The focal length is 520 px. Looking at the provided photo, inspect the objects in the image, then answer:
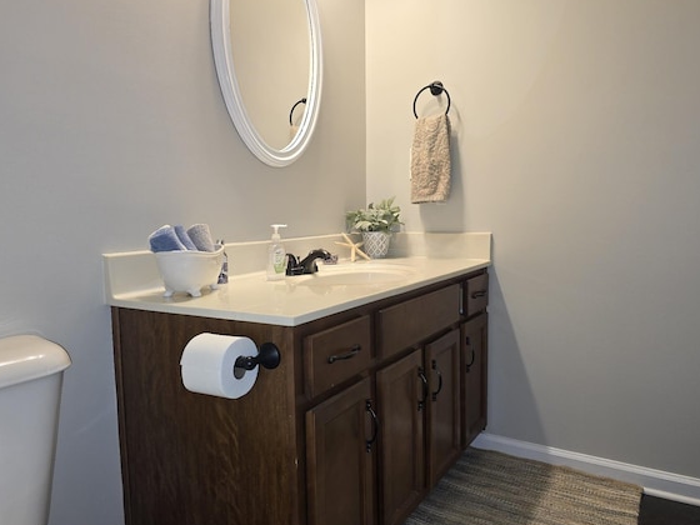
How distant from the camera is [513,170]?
2044mm

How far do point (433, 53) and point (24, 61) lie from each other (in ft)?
5.10

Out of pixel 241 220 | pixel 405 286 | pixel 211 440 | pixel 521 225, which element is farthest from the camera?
pixel 521 225

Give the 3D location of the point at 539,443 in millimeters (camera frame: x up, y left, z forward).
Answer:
(-739, -775, 2086)

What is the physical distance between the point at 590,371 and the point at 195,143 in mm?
1633

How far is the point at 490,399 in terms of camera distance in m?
2.18

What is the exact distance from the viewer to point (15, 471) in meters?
0.97

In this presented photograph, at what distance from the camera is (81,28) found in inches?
48.7

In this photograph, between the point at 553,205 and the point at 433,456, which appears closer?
the point at 433,456

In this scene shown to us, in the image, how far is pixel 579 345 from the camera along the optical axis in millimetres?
1967

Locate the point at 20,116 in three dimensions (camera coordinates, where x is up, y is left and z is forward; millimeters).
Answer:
(313, 707, 1133)

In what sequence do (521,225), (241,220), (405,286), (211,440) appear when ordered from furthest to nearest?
1. (521,225)
2. (241,220)
3. (405,286)
4. (211,440)

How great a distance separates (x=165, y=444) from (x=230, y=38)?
119 cm

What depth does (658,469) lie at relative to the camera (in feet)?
6.11

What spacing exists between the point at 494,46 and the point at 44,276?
1776 mm

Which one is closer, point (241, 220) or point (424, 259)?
point (241, 220)

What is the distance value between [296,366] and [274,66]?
118 centimetres

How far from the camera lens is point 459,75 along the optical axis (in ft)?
7.00

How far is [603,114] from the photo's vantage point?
73.0 inches

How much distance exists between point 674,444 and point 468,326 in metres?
0.84

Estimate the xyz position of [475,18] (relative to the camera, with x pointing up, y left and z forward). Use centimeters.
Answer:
(99, -51, 208)

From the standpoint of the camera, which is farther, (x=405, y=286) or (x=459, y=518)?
(x=459, y=518)

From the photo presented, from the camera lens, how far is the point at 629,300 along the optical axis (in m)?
1.86
